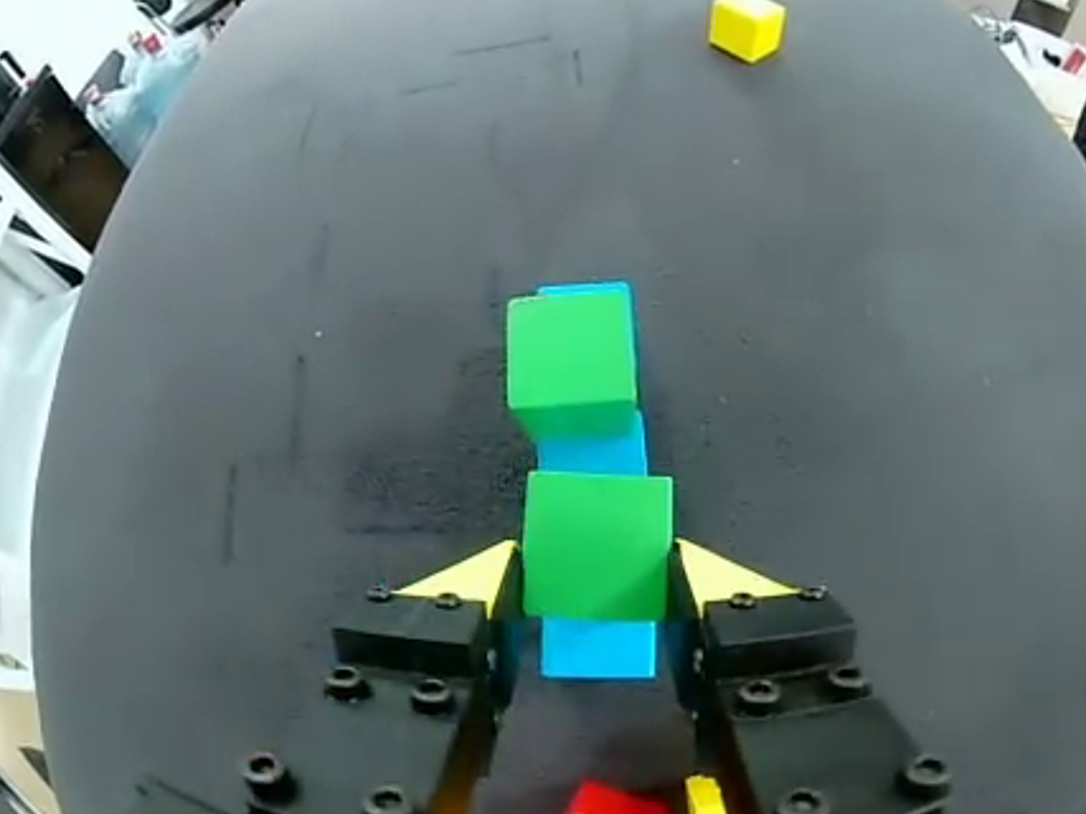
(1) When you look at this photo, can you tell me which of the two, the yellow cube at 747,24 or the green cube at 600,531, is positioned farther away from the camera that took it?
Solution: The yellow cube
(2) Hey, how wide's the green cube at 600,531? I need it in inches.
Solution: Roughly 1.2 inches
